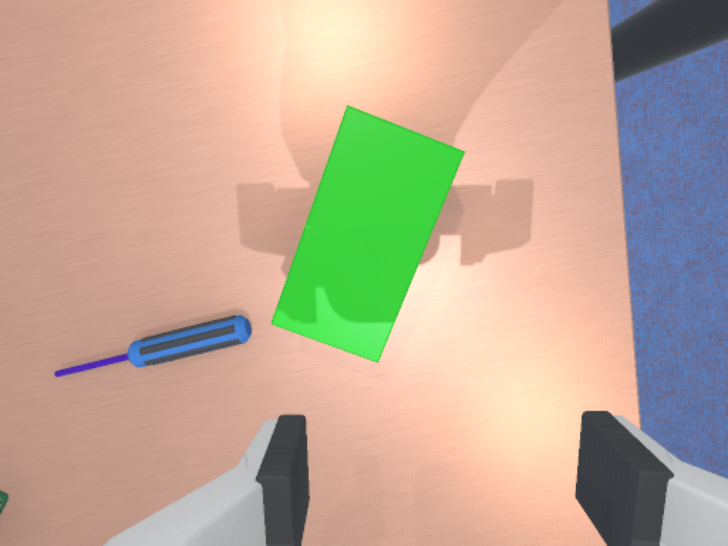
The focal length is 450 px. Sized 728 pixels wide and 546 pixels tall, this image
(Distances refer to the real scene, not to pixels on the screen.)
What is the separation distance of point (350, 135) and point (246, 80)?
3.77 inches

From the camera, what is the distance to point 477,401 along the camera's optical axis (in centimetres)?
28.5

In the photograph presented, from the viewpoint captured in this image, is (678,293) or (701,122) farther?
(678,293)

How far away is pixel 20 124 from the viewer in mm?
254

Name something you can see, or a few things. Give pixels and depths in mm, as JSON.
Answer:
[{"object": "screwdriver", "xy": [178, 344], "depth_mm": 261}, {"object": "block", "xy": [366, 233], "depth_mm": 197}]

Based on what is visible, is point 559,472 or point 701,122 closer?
point 559,472

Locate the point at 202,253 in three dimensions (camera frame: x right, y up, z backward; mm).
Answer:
(-96, 11, -268)

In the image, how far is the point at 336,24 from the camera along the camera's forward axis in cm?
24.0

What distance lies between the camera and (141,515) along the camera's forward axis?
307mm

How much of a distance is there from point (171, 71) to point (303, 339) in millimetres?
169

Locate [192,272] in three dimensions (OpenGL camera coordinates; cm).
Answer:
(-10.3, 0.0, -27.0)

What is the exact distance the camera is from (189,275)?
271 mm

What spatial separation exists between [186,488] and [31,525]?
0.12 metres

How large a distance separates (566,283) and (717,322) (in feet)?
3.87

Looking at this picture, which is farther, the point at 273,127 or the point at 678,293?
the point at 678,293

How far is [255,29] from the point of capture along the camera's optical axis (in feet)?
0.79

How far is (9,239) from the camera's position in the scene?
268 millimetres

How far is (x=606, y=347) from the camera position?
275 mm
